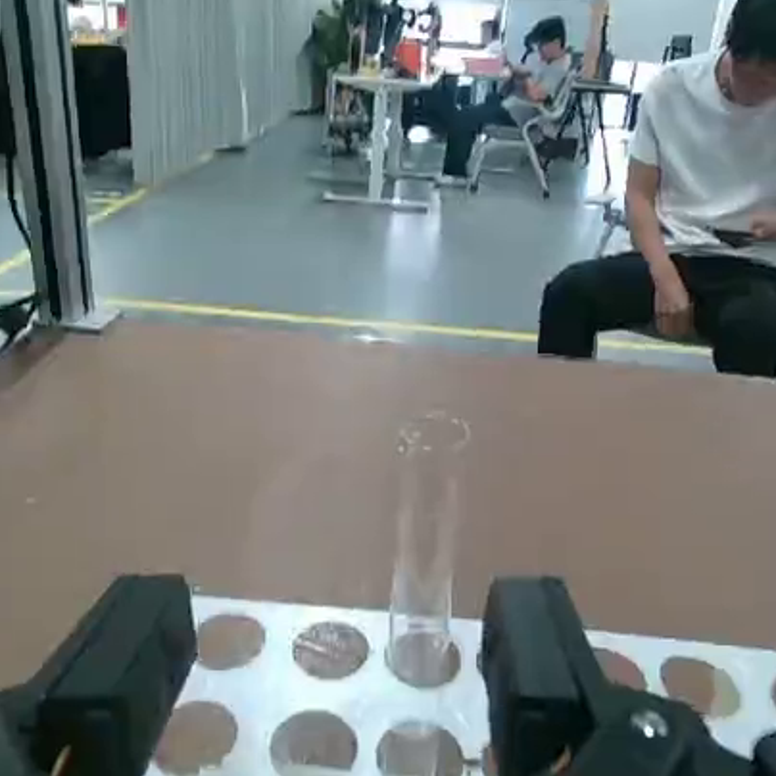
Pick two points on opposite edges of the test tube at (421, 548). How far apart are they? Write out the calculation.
Real span ≈ 1.5 cm
Endpoints: (396, 547), (453, 550)
Span in pixels = √((453 - 396)² + (550 - 547)²) = 57 px
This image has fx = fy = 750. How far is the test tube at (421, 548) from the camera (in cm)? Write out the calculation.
Depth = focal length × real span / span in pixels = 750 × 1.5 / 57 = 19.7 cm
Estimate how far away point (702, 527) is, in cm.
46.2
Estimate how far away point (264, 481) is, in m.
0.48
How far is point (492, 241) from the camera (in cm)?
395.2
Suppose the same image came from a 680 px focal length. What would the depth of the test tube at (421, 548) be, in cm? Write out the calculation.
Depth = focal length × real span / span in pixels = 680 × 1.5 / 57 = 17.9 cm
